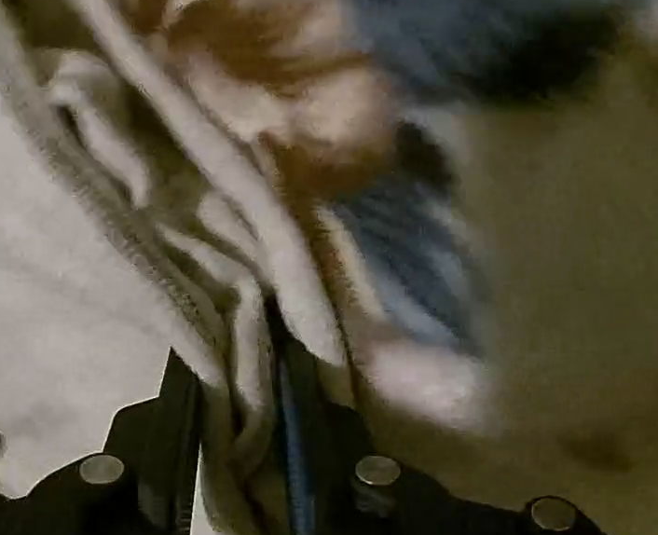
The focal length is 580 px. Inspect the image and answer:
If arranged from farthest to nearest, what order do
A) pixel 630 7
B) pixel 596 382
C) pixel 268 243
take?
pixel 268 243
pixel 596 382
pixel 630 7

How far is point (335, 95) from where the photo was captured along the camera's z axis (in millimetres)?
93

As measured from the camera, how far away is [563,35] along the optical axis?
0.065 m

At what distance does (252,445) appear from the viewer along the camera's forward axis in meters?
0.108

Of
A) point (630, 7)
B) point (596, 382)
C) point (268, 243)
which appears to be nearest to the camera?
point (630, 7)

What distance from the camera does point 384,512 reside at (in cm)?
7.5

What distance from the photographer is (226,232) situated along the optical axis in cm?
11.4

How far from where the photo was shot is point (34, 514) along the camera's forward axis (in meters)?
0.065

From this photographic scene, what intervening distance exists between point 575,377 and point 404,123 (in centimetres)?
4.8

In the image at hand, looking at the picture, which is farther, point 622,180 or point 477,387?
point 477,387

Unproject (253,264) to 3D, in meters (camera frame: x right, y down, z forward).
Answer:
(-0.015, -0.001, 0.112)

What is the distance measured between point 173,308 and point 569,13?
0.286 ft

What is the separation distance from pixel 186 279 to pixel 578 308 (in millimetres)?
74

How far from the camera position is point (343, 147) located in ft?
0.316

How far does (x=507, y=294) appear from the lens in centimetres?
8.6

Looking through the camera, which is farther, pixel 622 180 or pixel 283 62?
pixel 283 62

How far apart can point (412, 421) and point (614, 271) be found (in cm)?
5.0

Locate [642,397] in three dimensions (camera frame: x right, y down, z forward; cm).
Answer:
(4.9, 2.1, 7.7)

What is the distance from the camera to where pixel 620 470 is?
3.29 inches

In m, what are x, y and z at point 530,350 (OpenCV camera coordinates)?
(0.032, 0.014, 0.086)

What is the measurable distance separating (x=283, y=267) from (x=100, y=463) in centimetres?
5.0
